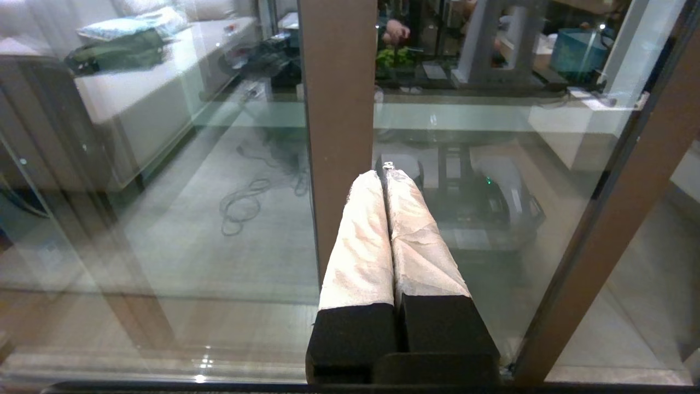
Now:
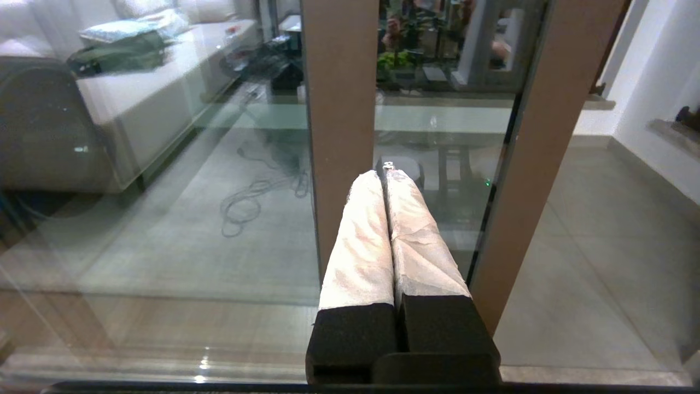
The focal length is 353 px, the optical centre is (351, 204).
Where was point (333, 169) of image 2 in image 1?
[332, 167]
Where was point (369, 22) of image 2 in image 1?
[368, 19]
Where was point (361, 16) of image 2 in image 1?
[360, 13]
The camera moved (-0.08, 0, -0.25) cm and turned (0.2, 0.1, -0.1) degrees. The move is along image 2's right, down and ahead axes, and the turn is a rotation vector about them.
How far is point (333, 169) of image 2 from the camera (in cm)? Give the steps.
In image 1: (332, 167)
Lens distortion: small
With the camera's turn undone = (332, 167) rotated by (-0.2, -0.1, 0.1) degrees = (331, 168)
Shift in x = 331 - 333 = -2 px, too small to triangulate
Depth by eye ~ 44.6 cm
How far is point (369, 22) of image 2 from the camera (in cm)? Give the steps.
In image 1: (368, 19)
Lens distortion: small
With the camera's turn undone = (368, 19) rotated by (-0.2, -0.1, 0.1) degrees = (368, 21)
Shift in x = 368 - 369 = -1 px, too small to triangulate
Depth by eye ~ 34.3 cm
